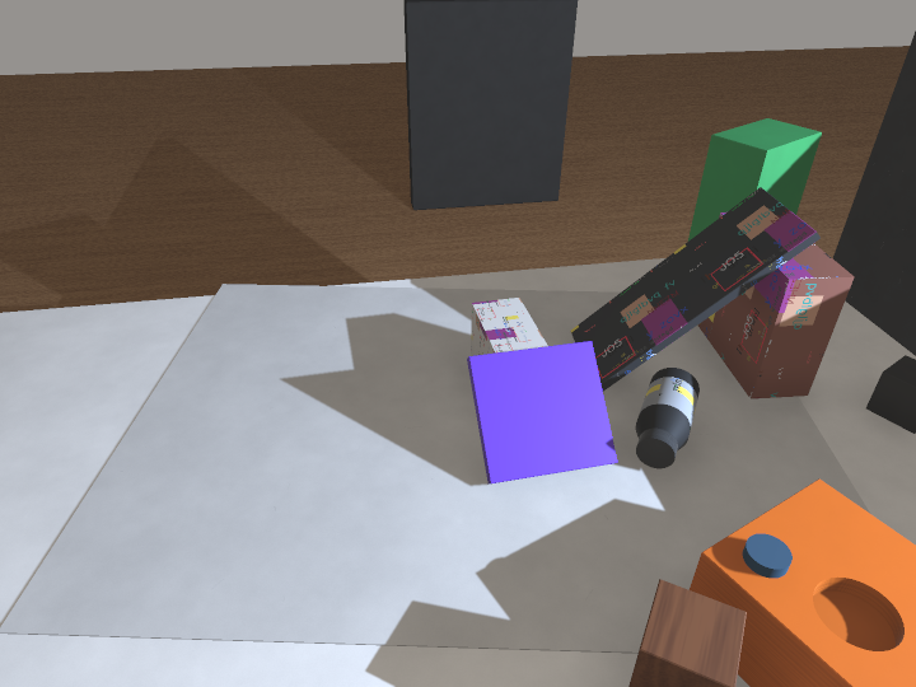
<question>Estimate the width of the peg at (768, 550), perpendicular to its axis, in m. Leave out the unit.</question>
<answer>0.025</answer>
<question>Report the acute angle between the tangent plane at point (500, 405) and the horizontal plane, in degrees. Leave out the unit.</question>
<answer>42</answer>
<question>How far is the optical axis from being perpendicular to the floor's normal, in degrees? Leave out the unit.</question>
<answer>35</answer>
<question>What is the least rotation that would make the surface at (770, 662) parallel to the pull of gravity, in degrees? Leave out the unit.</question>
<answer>0</answer>
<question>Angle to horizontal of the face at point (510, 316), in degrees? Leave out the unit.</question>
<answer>0</answer>
